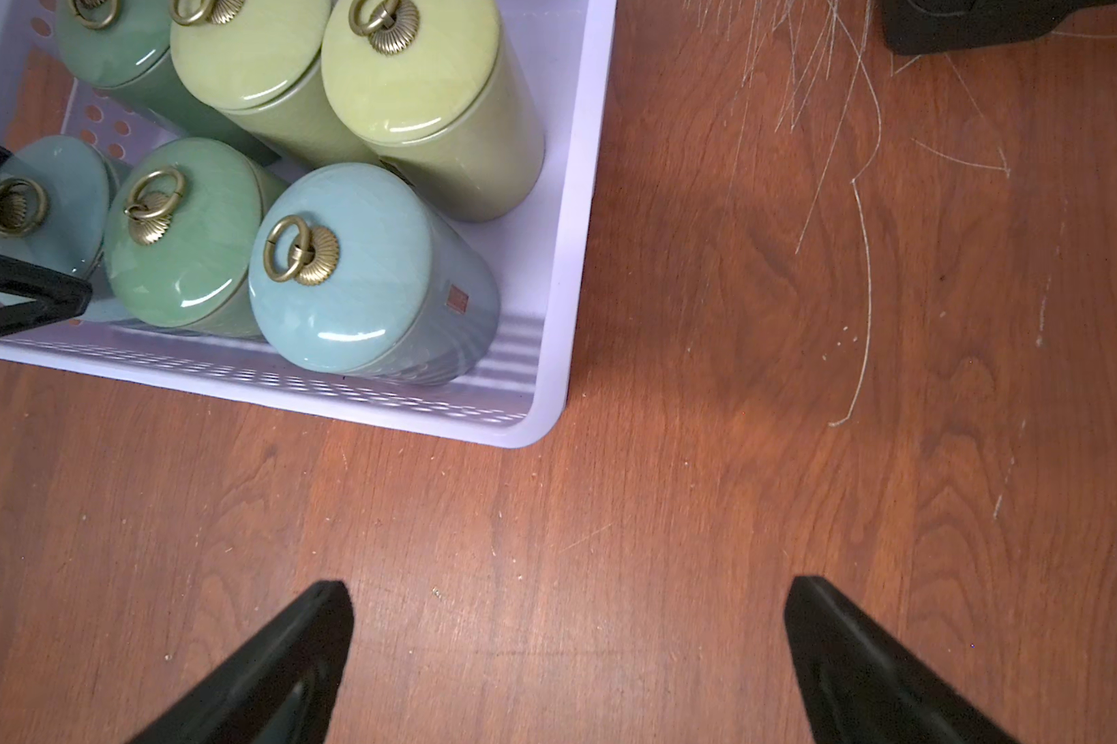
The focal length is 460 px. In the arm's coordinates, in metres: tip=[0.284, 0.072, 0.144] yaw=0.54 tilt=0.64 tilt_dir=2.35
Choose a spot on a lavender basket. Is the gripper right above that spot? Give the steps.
Lavender basket: at (560, 242)
Spot straight below the gripper: (620, 502)
Offset right in the picture ≈ -0.016 m
Offset up in the picture ≈ 0.094 m
Picture right, in the arm's axes = (cos(yaw), sin(yaw)) = (cos(0.54), sin(0.54)) = (0.858, 0.514)
Picture up, in the arm's axes = (-sin(yaw), cos(yaw)) = (-0.514, 0.858)
Move = offset right × picture right + offset up × picture up = -0.016 × (0.858, 0.514) + 0.094 × (-0.514, 0.858) = (-0.062, 0.072) m
Target = tip + move = (0.284, 0.072) + (-0.062, 0.072) = (0.222, 0.144) m
Length of the move = √((-0.062)² + 0.072²) = 0.095 m
Lined up (within 0.02 m)? 0.095 ≥ 0.02, so no
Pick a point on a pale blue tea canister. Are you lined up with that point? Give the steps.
Pale blue tea canister: at (44, 192)
Spot straight below the gripper: (620, 502)
Offset right in the picture ≈ -0.246 m
Offset up in the picture ≈ 0.126 m
Picture right, in the arm's axes = (cos(yaw), sin(yaw)) = (cos(0.54), sin(0.54)) = (0.858, 0.514)
Picture up, in the arm's axes = (-sin(yaw), cos(yaw)) = (-0.514, 0.858)
Move = offset right × picture right + offset up × picture up = -0.246 × (0.858, 0.514) + 0.126 × (-0.514, 0.858) = (-0.276, -0.018) m
Target = tip + move = (0.284, 0.072) + (-0.276, -0.018) = (0.008, 0.054) m
Length of the move = √((-0.276)² + (-0.018)²) = 0.277 m
Lined up (within 0.02 m)? 0.277 ≥ 0.02, so no
